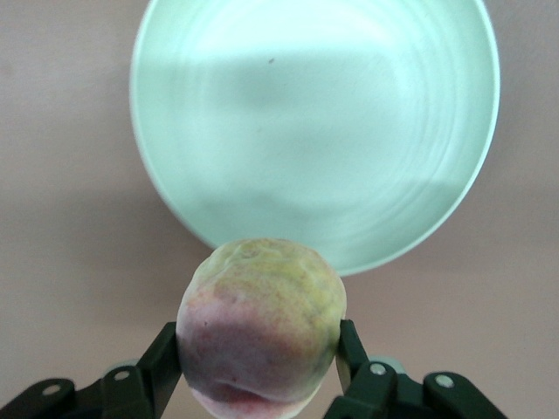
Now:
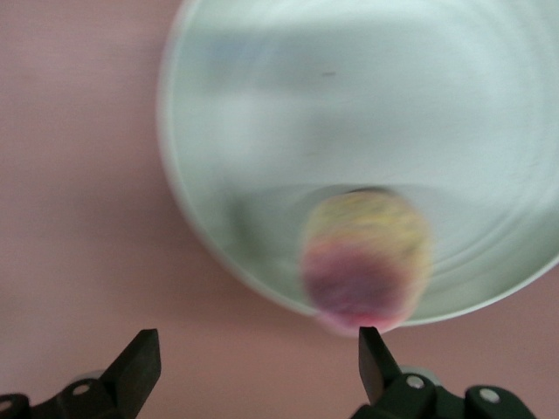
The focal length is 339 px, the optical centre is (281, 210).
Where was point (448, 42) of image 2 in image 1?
[366, 35]
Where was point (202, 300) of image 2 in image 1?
[174, 275]
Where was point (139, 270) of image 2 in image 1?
[114, 249]
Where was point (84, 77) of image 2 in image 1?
[63, 69]
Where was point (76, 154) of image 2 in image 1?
[55, 140]
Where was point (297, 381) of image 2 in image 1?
hidden
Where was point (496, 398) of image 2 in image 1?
on the gripper
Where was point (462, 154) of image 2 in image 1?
[385, 125]
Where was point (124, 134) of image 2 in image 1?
[100, 120]
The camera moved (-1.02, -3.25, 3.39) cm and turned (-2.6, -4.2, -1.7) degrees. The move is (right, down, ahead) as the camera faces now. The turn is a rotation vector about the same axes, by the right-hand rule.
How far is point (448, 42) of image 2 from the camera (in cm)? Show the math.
Same point in image 1: (366, 35)
Lens distortion: small
With the camera's turn undone = (366, 35) rotated by (2.6, 4.2, 1.7) degrees = (401, 14)
Disparity in x = 401 - 448 = -47 px
Pixels from centre = 401 - 281 = 120 px
Depth = (focal length · move right - pixels from centre · move ahead) / disparity = (339 · (-1.02) - 120 · 3.39) / (-47) = (-345.78 - 406.8) / (-47) = -752.58 / (-47) = 16.0 cm
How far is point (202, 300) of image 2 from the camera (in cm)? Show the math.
Same point in image 1: (174, 275)
Lens distortion: small
With the camera's turn undone = (174, 275) rotated by (2.6, 4.2, 1.7) degrees = (200, 255)
Disparity in y = 255 - 300 = -45 px
Pixels from centre = 255 - 210 = 45 px
Depth = (focal length · move down - pixels from centre · move ahead) / disparity = (339 · (-3.25) - 45 · 3.39) / (-45) = (-1101.75 - 152.55) / (-45) = -1254.3 / (-45) = 27.9 cm
